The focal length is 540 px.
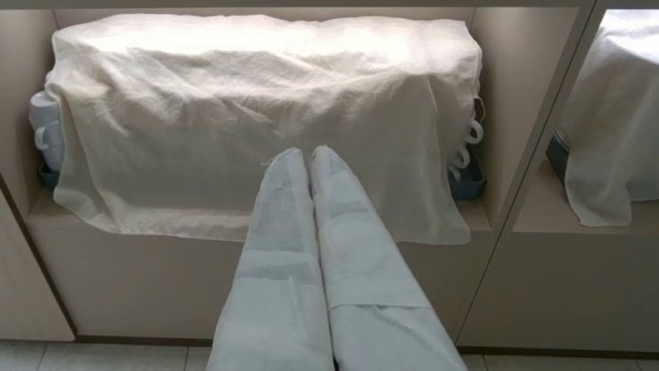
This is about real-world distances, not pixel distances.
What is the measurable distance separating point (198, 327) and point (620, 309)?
84.8 centimetres

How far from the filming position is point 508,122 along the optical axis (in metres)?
0.881

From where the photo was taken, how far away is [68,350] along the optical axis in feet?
3.728

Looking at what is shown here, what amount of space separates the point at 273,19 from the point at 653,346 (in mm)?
1040

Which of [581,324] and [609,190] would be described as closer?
[609,190]

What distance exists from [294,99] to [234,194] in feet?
0.641

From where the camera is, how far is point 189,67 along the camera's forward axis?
0.906 m

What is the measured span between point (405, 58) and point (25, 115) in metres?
0.648

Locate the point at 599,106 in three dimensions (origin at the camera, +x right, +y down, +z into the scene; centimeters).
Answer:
(45.0, -13.3, 96.7)

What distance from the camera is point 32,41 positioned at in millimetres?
869

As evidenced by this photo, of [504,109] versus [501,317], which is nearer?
[504,109]

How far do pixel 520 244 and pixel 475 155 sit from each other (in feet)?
0.561

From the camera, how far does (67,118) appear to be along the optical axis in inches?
33.92

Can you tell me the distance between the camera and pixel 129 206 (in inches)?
35.85

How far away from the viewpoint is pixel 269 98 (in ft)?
2.894

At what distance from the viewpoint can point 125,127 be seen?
882mm

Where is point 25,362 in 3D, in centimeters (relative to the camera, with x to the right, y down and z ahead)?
(-67.6, 39.5, 110.9)

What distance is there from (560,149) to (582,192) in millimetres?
113

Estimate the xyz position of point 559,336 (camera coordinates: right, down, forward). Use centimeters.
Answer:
(47.5, 31.6, 118.1)

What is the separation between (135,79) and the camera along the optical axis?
0.886 m
